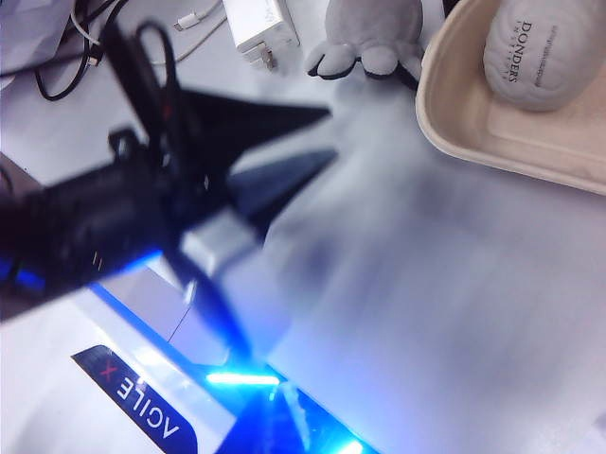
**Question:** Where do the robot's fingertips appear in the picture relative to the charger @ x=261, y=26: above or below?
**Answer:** Below.

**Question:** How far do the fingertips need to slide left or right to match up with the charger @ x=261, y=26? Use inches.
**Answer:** Left 1.3 in.

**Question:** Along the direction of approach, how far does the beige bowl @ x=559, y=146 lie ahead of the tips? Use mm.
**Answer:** 181 mm.

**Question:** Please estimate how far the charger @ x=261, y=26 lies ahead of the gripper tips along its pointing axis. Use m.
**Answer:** 0.291 m.

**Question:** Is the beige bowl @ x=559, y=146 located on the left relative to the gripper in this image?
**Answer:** No.

